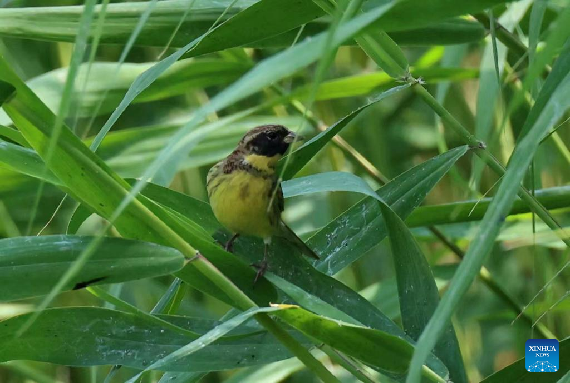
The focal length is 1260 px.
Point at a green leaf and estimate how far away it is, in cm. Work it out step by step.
Position in the image: (419, 293)
Edge pixels: (383, 202), (456, 382)
Apparent span = √((456 − 383)² + (382 − 202)²) = 194 px
Physical span ≈ 11.0 cm
Distance from the camera = focal length × physical span ÷ apparent span = 1260 × 11.0 ÷ 194 = 71.4 cm
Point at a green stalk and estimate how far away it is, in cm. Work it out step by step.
Position in the image: (451, 213)
Edge pixels: (275, 88), (553, 336)
Apparent span = √((553 − 275)² + (336 − 88)²) = 373 px
Physical span ≈ 24.8 cm
Distance from the camera = focal length × physical span ÷ apparent span = 1260 × 24.8 ÷ 373 = 83.8 cm
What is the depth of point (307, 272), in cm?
72.4
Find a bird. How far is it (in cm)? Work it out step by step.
Position in the image: (254, 190)
Edge pixels: (252, 128), (256, 281)
Apparent span = √((256 − 252)² + (281 − 128)²) = 153 px
Physical span ≈ 10.5 cm
Distance from the camera = focal length × physical span ÷ apparent span = 1260 × 10.5 ÷ 153 = 86.5 cm
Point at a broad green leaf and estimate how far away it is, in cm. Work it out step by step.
Position in the image: (402, 38)
Edge pixels: (250, 45), (483, 31)
Apparent span = √((483 − 250)² + (45 − 31)²) = 233 px
Physical span ≈ 15.3 cm
Distance from the camera = focal length × physical span ÷ apparent span = 1260 × 15.3 ÷ 233 = 82.7 cm
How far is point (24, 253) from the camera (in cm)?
63.4
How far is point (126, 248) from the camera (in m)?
0.645
